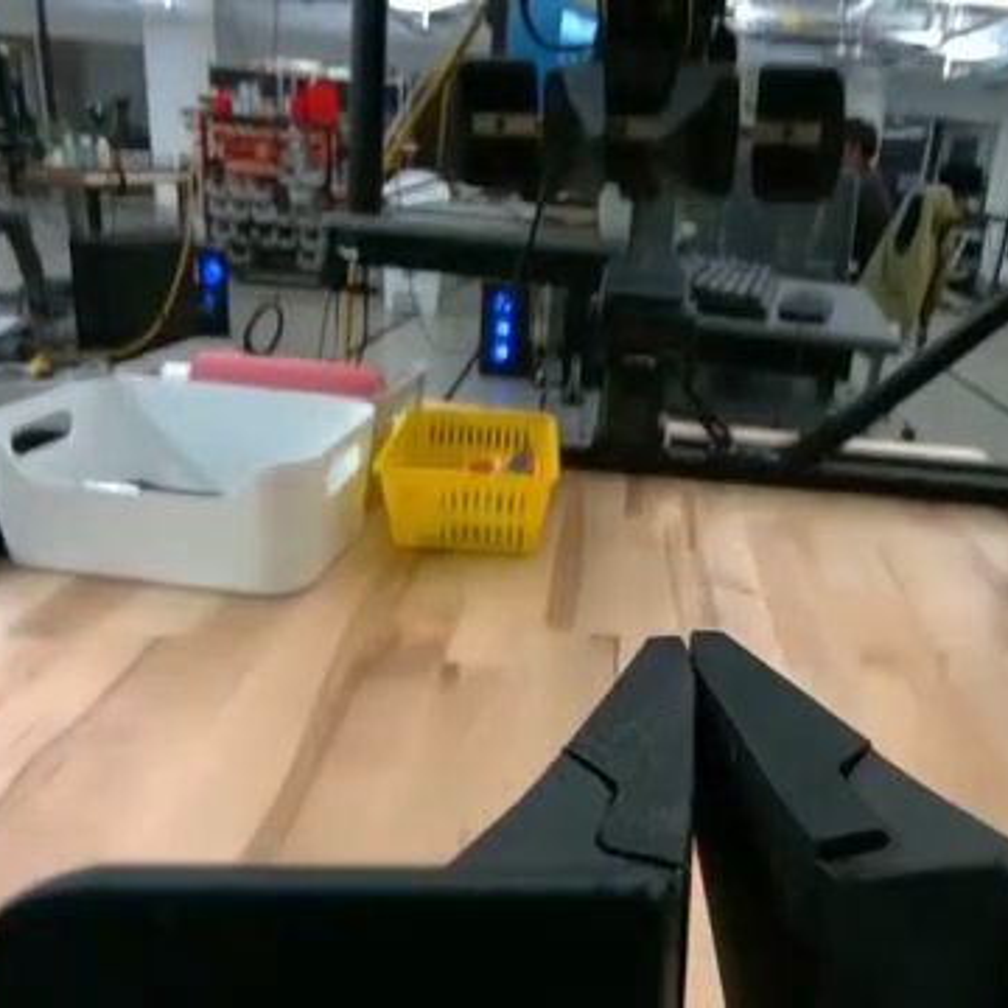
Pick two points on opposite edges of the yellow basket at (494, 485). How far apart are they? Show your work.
True size ≈ 10.8 cm
Edges: (378, 474), (554, 483)
Apparent size = sqrt((554 - 378)^2 + (483 - 474)^2) = 176 px
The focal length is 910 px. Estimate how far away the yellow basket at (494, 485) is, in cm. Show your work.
Depth = focal length * true size / apparent size = 910 * 10.8 / 176 = 55.8 cm
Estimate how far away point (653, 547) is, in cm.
61.6
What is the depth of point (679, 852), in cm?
6.0
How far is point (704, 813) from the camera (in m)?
0.086
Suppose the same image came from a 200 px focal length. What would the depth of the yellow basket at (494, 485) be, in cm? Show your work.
Depth = focal length * true size / apparent size = 200 * 10.8 / 176 = 12.3 cm
